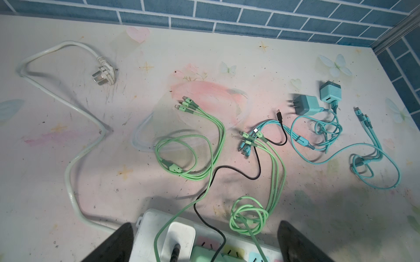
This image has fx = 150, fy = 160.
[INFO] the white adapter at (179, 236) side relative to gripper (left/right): left
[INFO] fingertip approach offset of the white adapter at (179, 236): 1.8 inches
